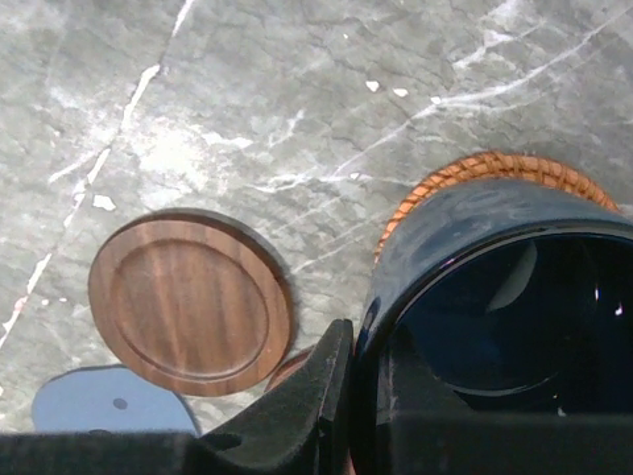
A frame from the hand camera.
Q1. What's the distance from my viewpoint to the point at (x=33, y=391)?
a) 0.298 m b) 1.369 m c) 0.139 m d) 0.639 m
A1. a) 0.298 m

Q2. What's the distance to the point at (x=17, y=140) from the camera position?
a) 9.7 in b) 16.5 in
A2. a) 9.7 in

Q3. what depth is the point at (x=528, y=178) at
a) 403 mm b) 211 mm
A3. b) 211 mm

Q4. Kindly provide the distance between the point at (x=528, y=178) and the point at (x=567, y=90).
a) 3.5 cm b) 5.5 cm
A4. a) 3.5 cm

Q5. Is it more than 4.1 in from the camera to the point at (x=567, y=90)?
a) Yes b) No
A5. a) Yes

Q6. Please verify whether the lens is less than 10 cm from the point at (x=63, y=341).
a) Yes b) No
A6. b) No

